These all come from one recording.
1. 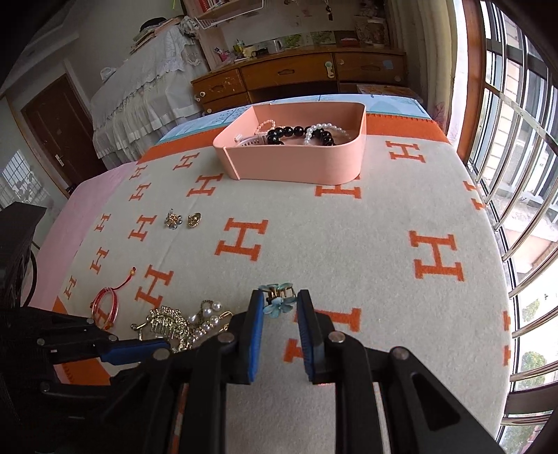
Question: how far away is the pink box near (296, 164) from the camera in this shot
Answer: 204 mm

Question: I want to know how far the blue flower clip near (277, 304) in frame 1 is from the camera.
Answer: 127 mm

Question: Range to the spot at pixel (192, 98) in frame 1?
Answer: 1101 mm

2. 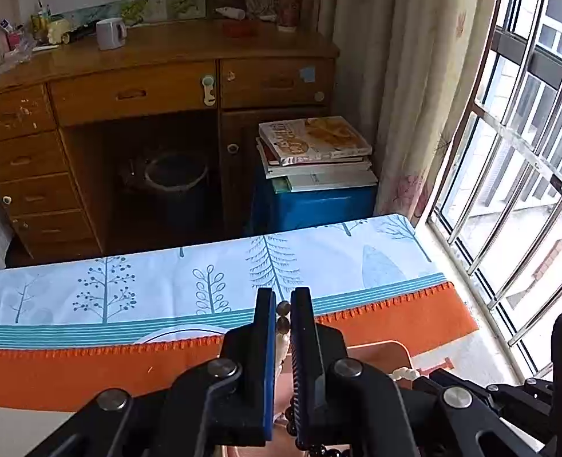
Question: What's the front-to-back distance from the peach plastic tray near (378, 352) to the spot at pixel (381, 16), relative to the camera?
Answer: 392 mm

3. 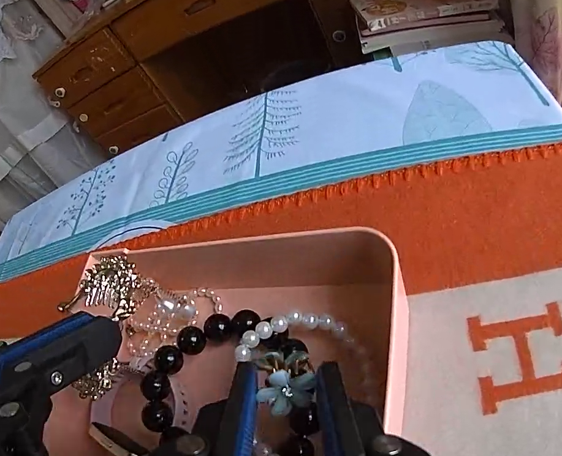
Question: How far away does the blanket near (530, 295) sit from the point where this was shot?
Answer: 141 mm

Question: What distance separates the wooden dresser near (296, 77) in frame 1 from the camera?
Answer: 835 mm

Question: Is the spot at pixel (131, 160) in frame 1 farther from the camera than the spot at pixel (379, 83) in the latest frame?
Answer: yes

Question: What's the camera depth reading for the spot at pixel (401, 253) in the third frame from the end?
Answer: 149 mm

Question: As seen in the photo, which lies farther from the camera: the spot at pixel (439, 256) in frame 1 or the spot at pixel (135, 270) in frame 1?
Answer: the spot at pixel (135, 270) in frame 1

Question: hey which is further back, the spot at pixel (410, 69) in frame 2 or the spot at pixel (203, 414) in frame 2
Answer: the spot at pixel (410, 69) in frame 2

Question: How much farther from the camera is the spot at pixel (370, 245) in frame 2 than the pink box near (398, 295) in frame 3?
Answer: 345 mm

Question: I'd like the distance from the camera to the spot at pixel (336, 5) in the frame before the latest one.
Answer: 886 mm

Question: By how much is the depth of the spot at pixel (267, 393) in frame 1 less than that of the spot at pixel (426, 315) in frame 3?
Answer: 43 mm

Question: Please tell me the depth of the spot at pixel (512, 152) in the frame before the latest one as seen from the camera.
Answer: 690 mm

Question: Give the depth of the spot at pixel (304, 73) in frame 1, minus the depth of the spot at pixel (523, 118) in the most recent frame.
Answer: 611 mm

